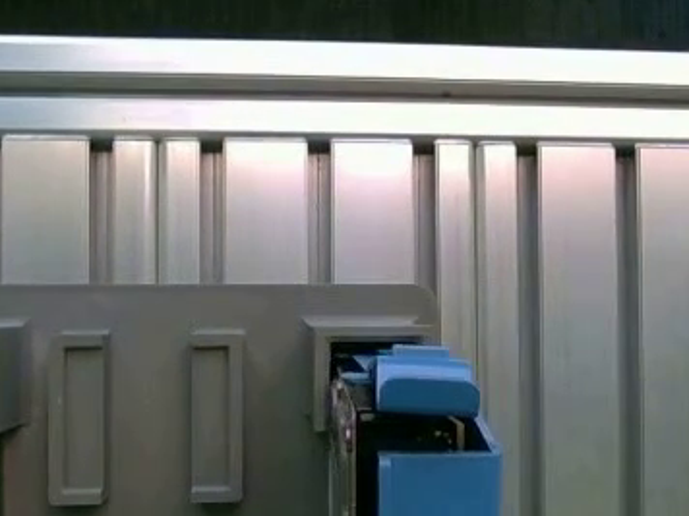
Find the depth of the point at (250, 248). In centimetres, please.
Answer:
28 cm
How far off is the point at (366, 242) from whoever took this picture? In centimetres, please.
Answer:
29 cm
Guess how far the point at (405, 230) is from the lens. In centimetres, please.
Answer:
29 cm
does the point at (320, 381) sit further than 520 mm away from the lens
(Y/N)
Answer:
N
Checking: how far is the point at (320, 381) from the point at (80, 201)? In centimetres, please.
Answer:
11 cm
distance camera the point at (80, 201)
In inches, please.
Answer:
11 in
